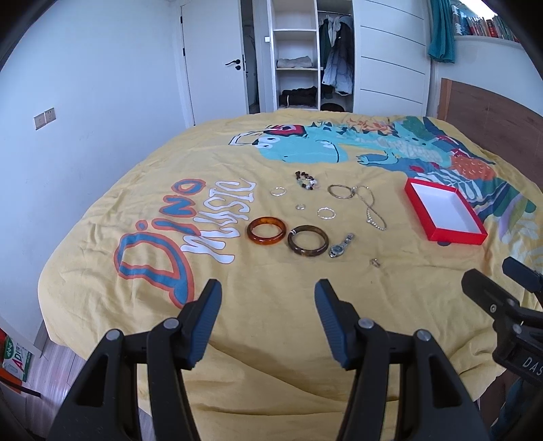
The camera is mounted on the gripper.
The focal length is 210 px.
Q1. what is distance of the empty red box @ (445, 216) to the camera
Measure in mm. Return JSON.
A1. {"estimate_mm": 405}

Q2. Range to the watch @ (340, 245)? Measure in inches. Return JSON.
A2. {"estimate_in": 14.4}

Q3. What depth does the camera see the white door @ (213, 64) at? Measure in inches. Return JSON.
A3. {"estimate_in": 61.3}

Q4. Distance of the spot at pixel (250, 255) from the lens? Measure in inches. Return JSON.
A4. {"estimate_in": 13.9}

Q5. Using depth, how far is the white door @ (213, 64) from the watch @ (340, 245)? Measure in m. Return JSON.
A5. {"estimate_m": 2.171}

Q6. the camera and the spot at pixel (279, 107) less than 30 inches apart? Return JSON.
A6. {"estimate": false}

